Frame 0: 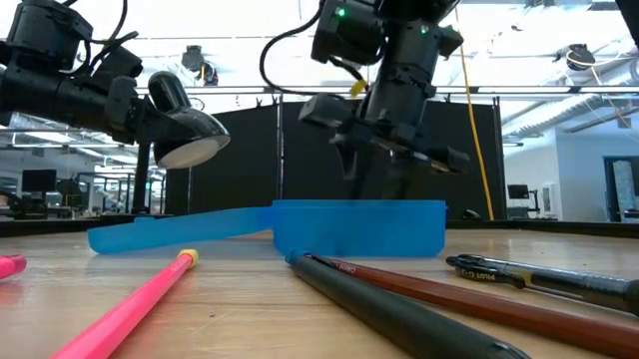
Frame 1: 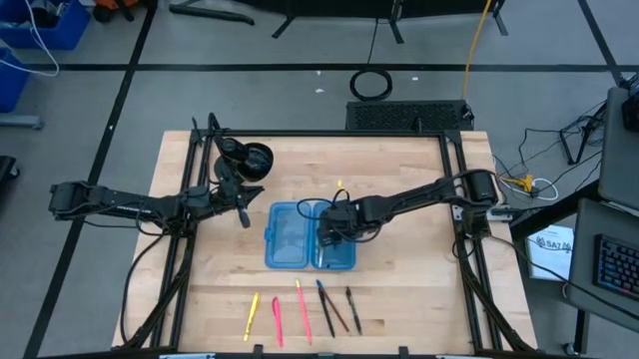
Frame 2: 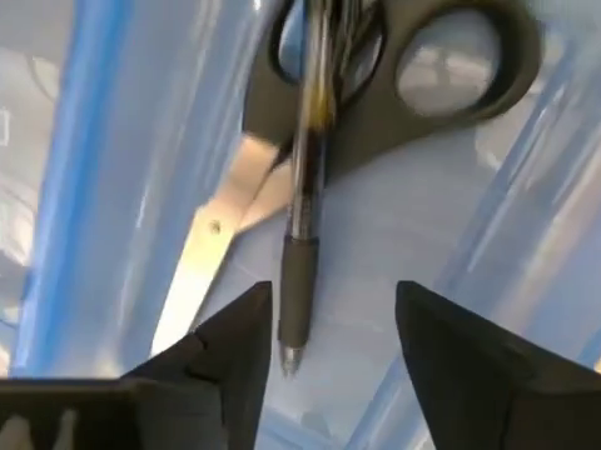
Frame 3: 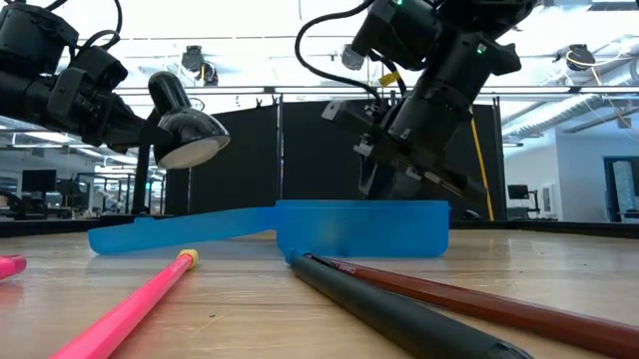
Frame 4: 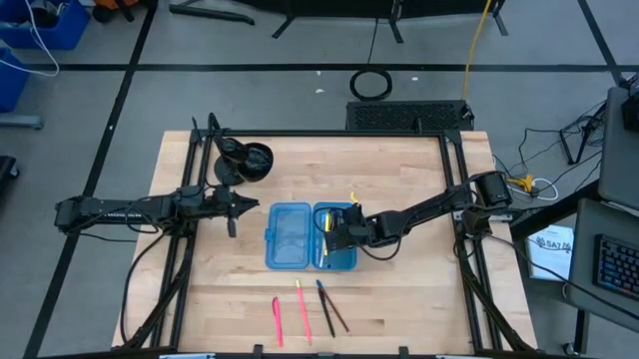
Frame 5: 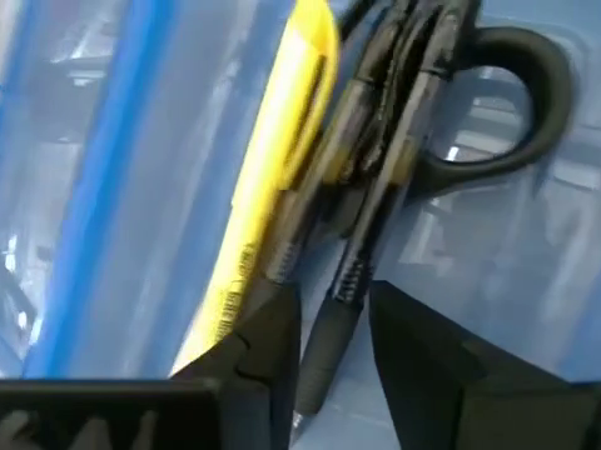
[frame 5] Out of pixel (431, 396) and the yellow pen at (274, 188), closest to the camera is pixel (431, 396).
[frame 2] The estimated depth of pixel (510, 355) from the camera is 0.06 m.
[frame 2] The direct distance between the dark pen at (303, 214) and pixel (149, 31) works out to 0.08 m.
